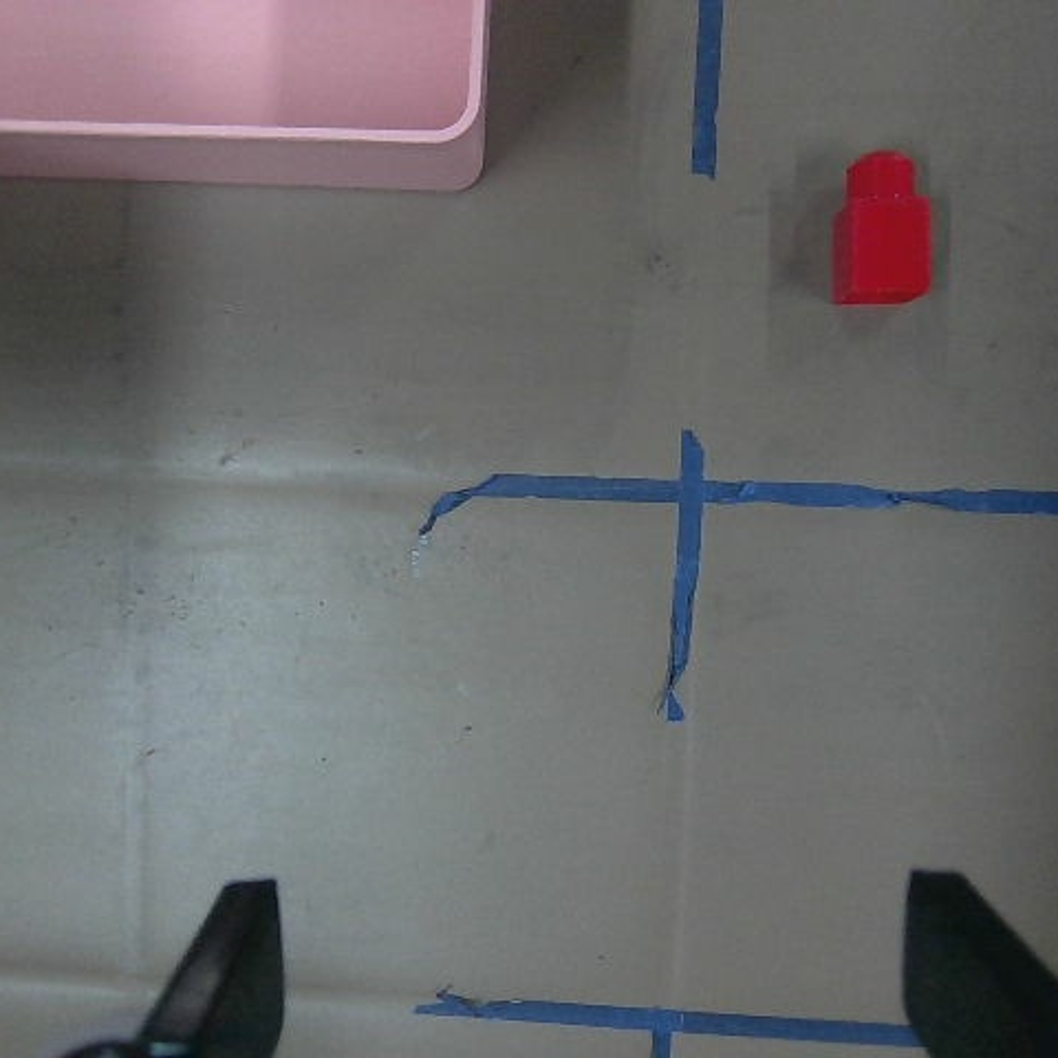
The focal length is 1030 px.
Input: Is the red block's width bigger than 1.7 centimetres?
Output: yes
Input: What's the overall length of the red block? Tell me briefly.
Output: Approximately 6 centimetres.
